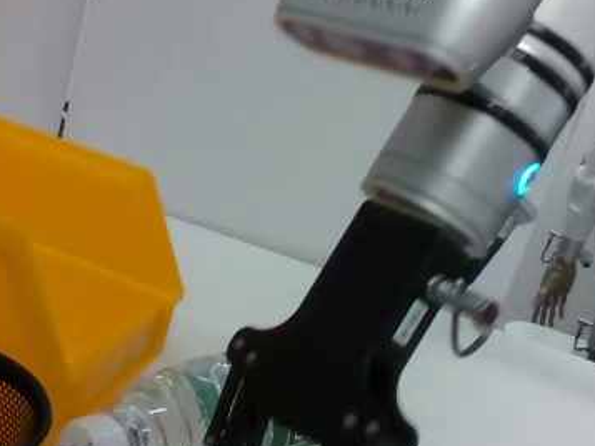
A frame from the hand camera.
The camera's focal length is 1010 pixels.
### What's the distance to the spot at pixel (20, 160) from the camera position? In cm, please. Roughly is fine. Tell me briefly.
55 centimeters, roughly.

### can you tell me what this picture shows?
a silver and black robot arm up close over a white surface, with a yellow bin and a plastic bottle to the left and a robotic hand in the background on the right.

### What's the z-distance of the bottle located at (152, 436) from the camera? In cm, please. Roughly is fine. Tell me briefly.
Depth: 44 centimeters.

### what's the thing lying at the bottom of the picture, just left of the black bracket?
it's a clear plastic bottle lying on its side.

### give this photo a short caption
robot arm over a white table

